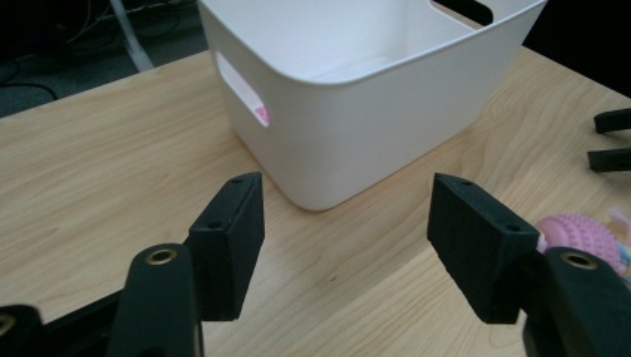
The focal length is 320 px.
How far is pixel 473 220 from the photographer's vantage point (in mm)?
78

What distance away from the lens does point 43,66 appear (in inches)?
56.88

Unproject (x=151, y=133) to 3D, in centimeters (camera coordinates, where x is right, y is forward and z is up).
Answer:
(-17.7, 34.5, 4.9)

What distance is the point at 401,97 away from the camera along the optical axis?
212 mm

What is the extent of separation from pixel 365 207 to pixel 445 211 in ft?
0.687

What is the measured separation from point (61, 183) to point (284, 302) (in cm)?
23.9

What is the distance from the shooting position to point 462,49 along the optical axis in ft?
0.702

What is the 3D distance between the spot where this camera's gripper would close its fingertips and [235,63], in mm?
155

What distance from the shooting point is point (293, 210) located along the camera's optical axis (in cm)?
29.5

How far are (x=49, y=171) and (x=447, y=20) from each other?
43.6cm

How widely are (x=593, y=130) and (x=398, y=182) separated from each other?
0.262 m

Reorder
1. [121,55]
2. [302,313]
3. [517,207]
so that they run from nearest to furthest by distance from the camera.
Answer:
1. [302,313]
2. [517,207]
3. [121,55]

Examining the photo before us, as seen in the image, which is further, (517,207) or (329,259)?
(517,207)

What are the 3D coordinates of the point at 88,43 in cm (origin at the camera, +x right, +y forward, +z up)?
(-111.0, 156.4, 66.0)

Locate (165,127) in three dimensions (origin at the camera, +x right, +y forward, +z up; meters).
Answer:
(-0.163, 0.351, 0.056)

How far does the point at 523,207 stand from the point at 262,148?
9.93 inches

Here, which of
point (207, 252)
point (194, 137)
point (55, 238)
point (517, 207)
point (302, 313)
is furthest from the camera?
point (194, 137)

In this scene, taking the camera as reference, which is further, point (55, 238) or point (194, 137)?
point (194, 137)

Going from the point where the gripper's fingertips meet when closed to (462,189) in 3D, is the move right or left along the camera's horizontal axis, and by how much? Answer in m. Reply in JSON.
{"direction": "right", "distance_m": 0.030}

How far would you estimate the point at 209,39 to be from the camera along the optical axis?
256mm

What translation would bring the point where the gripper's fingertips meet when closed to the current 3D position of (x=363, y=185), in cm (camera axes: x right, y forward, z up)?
(3.3, 17.5, 0.2)

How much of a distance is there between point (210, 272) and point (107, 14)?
2075mm

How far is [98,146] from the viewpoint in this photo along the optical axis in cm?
33.0

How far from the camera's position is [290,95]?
0.184 metres

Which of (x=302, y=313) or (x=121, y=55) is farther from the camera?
(x=121, y=55)

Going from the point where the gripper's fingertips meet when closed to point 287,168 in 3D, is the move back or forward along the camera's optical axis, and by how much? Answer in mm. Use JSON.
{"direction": "forward", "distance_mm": 138}

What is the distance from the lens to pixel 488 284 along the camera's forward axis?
73 mm
